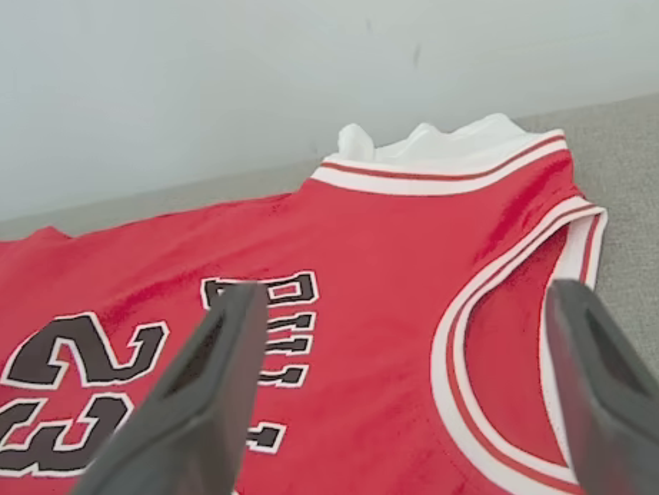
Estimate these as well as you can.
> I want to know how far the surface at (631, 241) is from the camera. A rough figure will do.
approximately 31 cm
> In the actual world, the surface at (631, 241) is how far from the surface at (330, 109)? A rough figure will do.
approximately 38 cm
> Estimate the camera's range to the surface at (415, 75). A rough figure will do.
approximately 60 cm
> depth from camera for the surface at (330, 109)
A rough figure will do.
approximately 64 cm
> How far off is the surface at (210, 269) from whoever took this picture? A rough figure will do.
approximately 39 cm
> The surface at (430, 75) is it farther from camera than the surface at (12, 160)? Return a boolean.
false
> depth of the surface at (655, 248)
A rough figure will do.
approximately 30 cm
